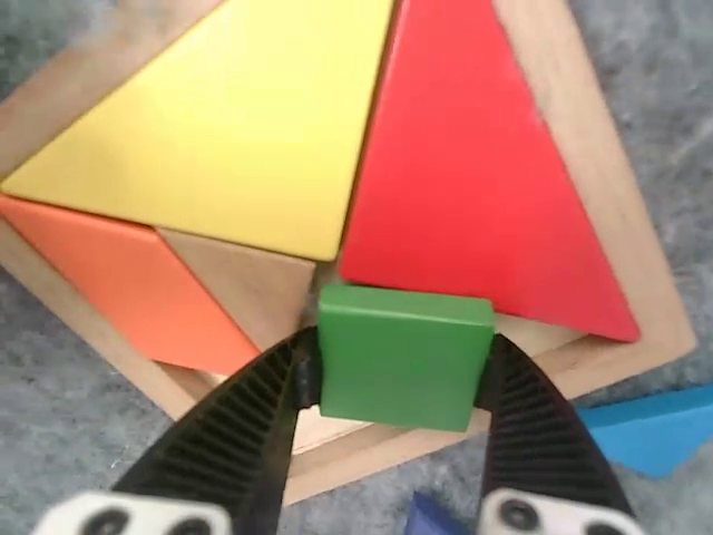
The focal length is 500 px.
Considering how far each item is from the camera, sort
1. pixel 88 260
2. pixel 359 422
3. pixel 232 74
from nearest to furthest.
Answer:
pixel 232 74 → pixel 88 260 → pixel 359 422

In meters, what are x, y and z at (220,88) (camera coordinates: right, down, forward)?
(-0.024, -0.032, 0.094)

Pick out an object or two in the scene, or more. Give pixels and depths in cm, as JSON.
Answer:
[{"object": "green square", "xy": [403, 357], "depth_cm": 10.9}, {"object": "orange parallelogram", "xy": [113, 280], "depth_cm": 11.7}, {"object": "red triangle", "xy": [468, 190], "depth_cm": 9.9}, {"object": "yellow triangle", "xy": [235, 134], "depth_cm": 9.8}]

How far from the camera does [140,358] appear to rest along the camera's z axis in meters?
0.129

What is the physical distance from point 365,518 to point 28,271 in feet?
0.409

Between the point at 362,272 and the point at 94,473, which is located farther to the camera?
the point at 94,473

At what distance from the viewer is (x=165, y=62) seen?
3.63 inches

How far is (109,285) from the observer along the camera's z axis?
0.387ft

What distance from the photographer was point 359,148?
9.8cm

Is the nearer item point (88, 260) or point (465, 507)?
point (88, 260)

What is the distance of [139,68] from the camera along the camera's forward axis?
0.094 m

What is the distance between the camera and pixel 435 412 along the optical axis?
11.7 cm

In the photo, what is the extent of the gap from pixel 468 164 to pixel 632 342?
2.38 inches

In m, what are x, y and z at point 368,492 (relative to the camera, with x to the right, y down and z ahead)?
(0.006, 0.073, 0.161)

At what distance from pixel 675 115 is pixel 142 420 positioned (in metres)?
0.156

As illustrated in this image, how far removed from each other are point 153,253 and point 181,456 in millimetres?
47

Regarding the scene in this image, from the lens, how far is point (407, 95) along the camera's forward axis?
3.58 inches

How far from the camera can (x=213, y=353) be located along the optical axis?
0.416 ft
